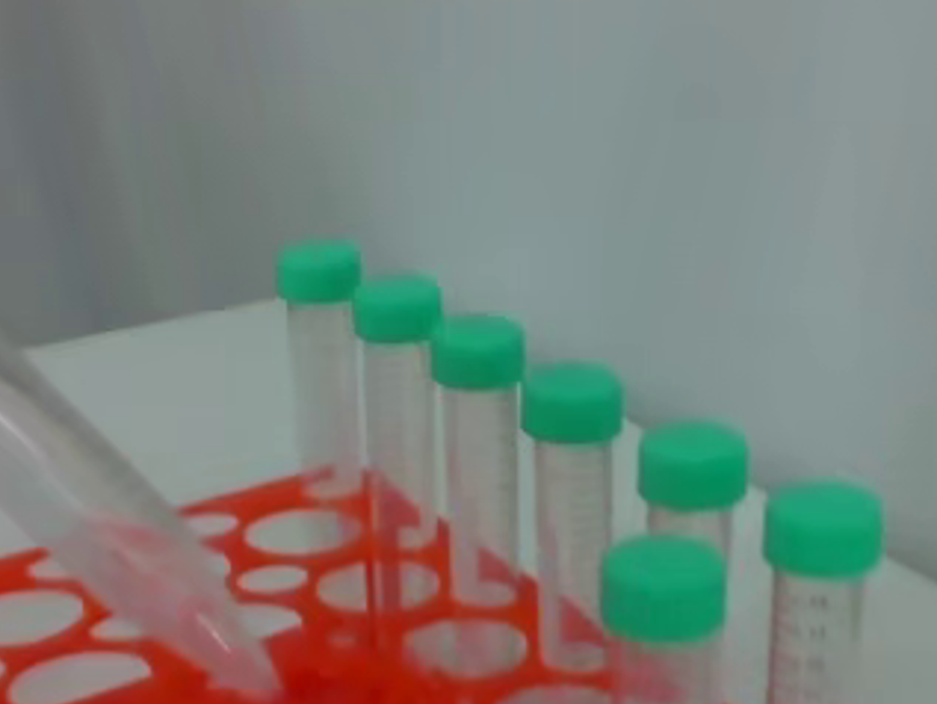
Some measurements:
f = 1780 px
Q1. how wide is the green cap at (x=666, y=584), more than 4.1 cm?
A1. nope

